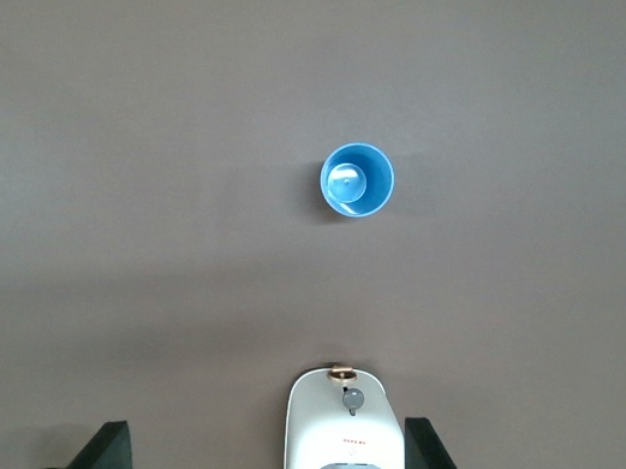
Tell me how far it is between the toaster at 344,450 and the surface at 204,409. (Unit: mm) 250 millimetres
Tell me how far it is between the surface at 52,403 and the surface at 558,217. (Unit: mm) 772 millimetres
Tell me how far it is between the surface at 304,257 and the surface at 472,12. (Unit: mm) 394 millimetres
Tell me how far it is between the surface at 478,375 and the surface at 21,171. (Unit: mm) 705 millimetres
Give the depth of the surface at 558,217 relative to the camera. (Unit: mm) 658 millimetres
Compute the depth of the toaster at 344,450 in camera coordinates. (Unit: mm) 503 millimetres
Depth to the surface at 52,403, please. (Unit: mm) 651 millimetres
